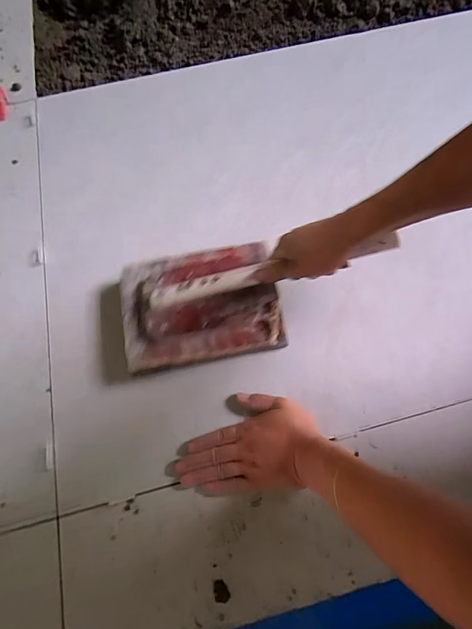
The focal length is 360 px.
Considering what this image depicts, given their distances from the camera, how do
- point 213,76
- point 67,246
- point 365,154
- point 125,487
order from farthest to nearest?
point 213,76 > point 365,154 > point 67,246 > point 125,487

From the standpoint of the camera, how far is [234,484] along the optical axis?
1.525 feet

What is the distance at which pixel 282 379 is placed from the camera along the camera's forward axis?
1.702ft

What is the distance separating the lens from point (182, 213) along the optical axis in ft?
1.988

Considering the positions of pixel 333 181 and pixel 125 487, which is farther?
pixel 333 181

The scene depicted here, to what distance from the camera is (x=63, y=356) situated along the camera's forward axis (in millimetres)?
532

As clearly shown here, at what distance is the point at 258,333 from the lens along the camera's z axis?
0.492m

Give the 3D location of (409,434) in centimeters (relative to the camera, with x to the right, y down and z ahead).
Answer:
(22.7, 15.5, 47.8)

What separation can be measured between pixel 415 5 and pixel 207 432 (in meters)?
0.981

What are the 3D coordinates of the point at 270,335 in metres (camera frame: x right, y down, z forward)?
(0.048, 0.026, 0.492)

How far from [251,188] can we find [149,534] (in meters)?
0.523

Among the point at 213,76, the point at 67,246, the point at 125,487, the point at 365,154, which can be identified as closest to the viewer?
the point at 125,487

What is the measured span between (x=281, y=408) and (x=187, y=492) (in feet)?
0.520

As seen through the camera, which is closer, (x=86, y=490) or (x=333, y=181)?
(x=86, y=490)

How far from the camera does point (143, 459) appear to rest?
49.0cm

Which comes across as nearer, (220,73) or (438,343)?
(438,343)

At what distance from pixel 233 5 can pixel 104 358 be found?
0.804 m

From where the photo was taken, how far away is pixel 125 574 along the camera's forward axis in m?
0.452

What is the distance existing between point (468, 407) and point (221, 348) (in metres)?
0.339

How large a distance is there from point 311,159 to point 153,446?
0.531 metres

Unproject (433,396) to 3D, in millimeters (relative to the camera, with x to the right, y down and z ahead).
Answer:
(272, 110, 497)

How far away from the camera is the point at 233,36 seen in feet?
2.424

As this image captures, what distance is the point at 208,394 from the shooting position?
1.690 feet
